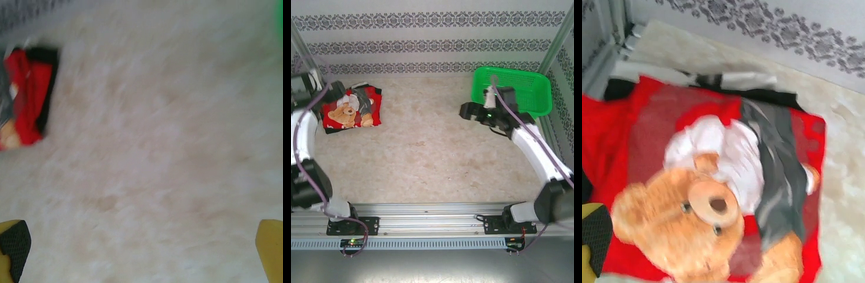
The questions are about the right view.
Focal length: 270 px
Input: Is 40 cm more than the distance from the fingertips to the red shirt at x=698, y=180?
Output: Yes.
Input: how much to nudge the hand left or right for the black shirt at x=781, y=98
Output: About 5.0 cm right, I think.
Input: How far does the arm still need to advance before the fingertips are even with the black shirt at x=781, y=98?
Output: 27.1 cm.
